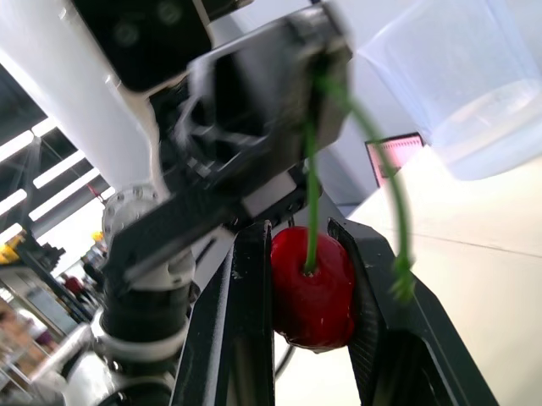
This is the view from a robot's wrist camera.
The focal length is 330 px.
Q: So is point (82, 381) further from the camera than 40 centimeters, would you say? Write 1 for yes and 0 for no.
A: 0
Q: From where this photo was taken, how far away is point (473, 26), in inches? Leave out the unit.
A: 16
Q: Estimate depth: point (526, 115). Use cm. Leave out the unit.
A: 43
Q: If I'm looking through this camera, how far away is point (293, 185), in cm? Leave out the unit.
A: 12
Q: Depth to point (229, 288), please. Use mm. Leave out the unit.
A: 64
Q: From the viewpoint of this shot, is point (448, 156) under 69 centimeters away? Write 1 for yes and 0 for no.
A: 1
